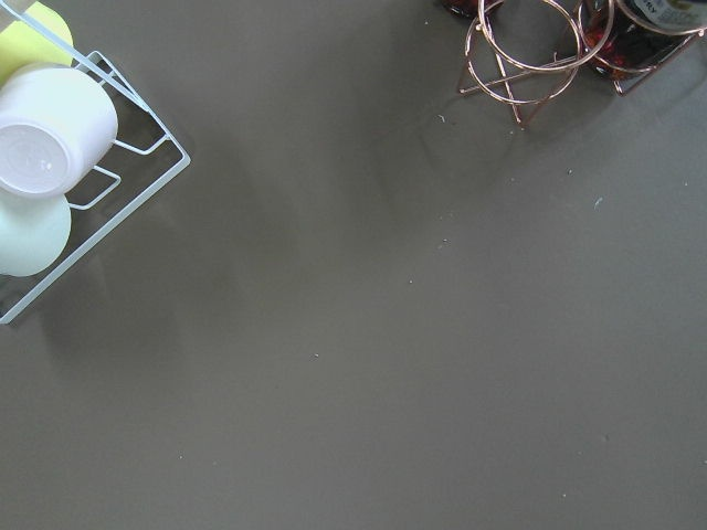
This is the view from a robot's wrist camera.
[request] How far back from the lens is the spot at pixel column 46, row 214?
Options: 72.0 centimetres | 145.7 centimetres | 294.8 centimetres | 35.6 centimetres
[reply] 35.6 centimetres
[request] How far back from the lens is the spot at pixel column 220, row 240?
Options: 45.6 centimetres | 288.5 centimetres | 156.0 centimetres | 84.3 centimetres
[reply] 45.6 centimetres
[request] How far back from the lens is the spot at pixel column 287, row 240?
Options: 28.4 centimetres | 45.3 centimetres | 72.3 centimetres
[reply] 45.3 centimetres
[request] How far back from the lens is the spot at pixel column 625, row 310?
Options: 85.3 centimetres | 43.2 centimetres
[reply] 43.2 centimetres
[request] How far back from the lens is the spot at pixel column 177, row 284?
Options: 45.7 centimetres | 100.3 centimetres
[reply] 45.7 centimetres
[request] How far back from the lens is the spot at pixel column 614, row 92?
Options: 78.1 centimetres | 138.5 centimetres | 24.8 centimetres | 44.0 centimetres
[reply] 44.0 centimetres
